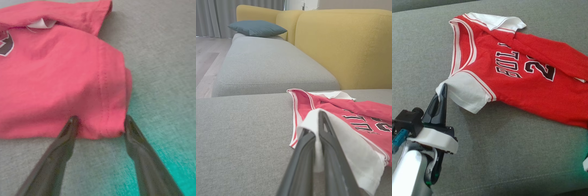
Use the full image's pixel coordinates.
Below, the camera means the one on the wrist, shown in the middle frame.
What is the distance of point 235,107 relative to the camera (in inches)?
12.56

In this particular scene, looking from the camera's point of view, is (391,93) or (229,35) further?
(229,35)

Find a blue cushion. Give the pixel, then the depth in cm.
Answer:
[257, 28], 147.8 cm

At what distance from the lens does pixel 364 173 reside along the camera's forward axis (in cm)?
11.2

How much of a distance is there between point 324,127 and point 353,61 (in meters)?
0.62

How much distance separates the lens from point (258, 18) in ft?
7.95

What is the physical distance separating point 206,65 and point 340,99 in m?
1.70

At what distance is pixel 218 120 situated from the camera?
10.96 inches

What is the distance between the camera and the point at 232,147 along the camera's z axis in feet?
0.72

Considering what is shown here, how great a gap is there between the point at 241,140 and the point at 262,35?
4.822 ft

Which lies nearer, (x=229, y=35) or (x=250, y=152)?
(x=250, y=152)

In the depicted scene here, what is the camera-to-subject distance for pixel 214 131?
0.814 feet

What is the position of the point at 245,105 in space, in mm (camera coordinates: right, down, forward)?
(-109, 18, 329)

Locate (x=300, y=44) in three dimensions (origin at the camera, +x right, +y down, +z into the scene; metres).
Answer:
(0.072, -0.524, 1.324)

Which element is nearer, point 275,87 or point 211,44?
point 275,87

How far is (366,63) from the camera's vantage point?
56.5 centimetres

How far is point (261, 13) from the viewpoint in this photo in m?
2.43

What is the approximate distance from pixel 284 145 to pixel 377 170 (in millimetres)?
143
